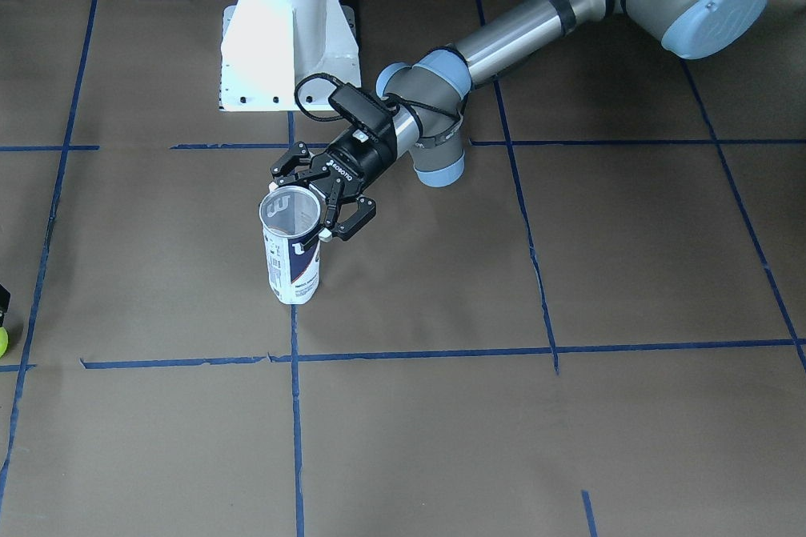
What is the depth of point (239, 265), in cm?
89.1
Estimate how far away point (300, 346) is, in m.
0.842
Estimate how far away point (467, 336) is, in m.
0.859
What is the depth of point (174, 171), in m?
0.961
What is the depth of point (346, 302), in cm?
87.4
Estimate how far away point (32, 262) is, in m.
0.880
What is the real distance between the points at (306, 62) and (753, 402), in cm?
92.9
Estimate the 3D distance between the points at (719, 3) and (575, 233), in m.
0.374
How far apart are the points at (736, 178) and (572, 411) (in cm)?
57.7
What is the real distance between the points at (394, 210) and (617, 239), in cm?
38.3
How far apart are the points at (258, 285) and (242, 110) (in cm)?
35.5
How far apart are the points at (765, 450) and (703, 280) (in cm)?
27.6
